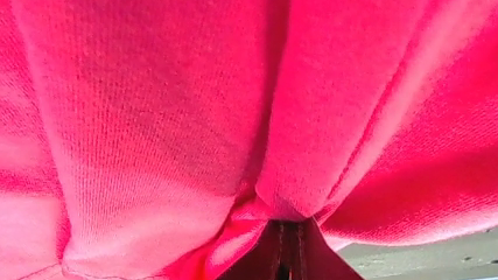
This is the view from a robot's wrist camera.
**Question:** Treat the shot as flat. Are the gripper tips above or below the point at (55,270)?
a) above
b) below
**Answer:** a)

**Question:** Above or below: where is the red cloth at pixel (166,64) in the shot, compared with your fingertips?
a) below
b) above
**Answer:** b)

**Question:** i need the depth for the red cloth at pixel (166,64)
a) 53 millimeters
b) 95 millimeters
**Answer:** b)

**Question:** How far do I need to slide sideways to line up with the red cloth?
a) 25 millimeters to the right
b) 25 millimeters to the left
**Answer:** b)

